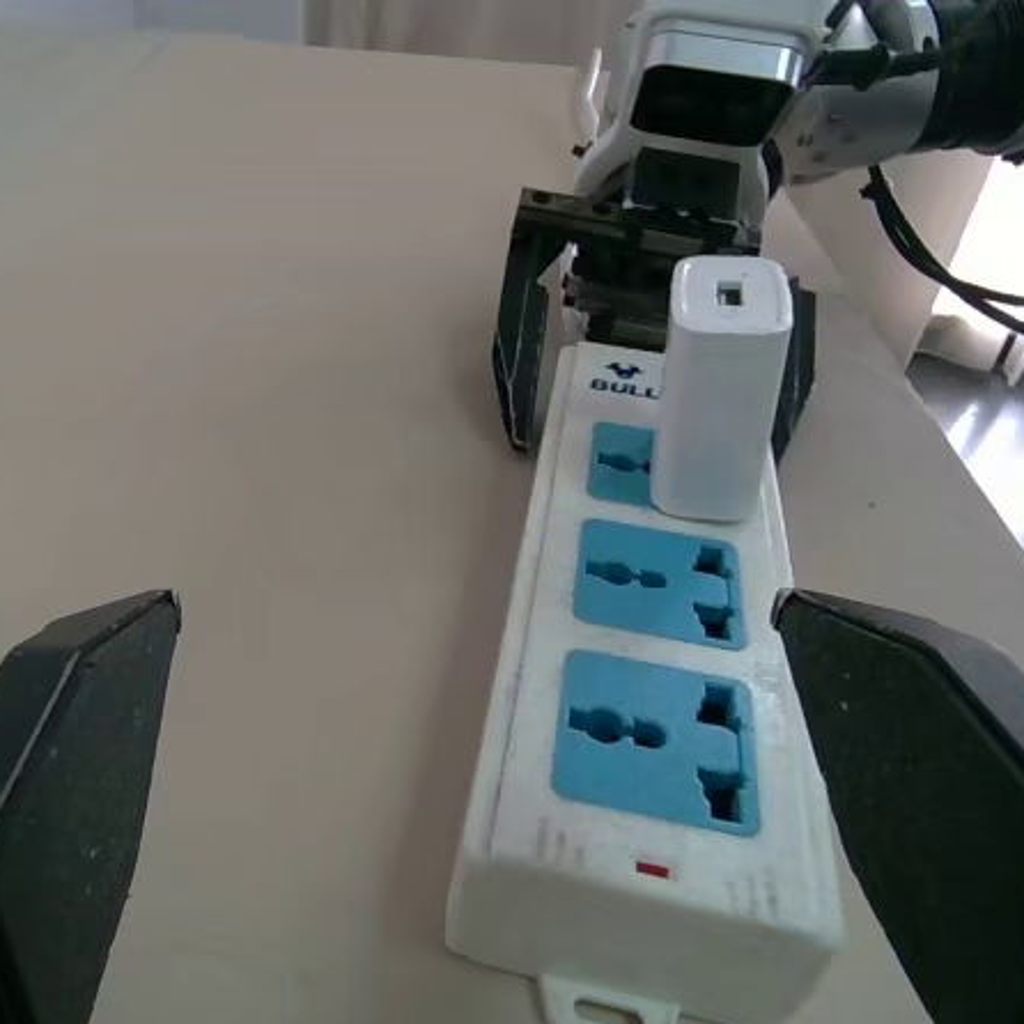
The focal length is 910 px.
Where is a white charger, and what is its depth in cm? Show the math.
Pixel: (719, 386)
Edge pixels: (707, 521), (737, 258)
Apparent size = √((737 - 707)² + (521 - 258)²) = 265 px
Real size ≈ 5.5 cm
Distance from the camera = focal length · real size / apparent size = 910 · 5.5 / 265 = 18.9 cm
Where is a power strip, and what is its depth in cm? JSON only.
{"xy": [646, 701], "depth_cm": 16.0}
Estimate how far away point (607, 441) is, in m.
0.219
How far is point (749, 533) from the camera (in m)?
0.196
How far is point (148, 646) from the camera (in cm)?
9.2
